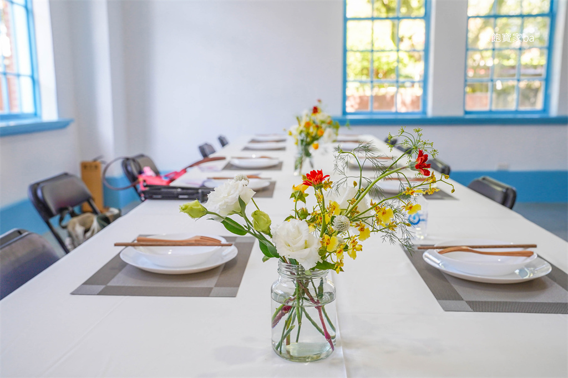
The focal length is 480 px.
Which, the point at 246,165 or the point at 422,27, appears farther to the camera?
the point at 422,27

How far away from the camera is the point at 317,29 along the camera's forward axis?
5430 mm

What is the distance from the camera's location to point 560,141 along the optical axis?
5.39m

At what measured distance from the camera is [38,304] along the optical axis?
3.48 ft

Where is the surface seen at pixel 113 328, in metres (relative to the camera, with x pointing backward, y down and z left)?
(-0.95, 0.28, 0.34)

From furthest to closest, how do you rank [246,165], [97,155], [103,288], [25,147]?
[97,155] > [25,147] > [246,165] > [103,288]

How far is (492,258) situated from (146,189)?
56.8 inches

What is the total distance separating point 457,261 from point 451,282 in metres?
0.05

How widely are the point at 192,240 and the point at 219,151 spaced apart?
244cm

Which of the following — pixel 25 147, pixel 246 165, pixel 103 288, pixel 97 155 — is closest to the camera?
pixel 103 288

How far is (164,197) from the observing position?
2.10 meters

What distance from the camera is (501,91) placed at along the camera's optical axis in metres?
5.59

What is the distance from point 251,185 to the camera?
2207 mm

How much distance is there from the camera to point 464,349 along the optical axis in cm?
87

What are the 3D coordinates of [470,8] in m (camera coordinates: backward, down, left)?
(-5.33, -2.03, -2.09)

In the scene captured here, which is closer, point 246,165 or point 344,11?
point 246,165

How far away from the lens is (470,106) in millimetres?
5641

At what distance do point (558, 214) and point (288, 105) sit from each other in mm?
3111

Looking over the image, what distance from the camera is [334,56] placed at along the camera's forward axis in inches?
215

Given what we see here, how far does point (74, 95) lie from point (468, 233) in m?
4.51

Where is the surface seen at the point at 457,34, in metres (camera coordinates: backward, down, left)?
(-5.30, -1.73, -1.93)

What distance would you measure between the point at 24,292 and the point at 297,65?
4765mm
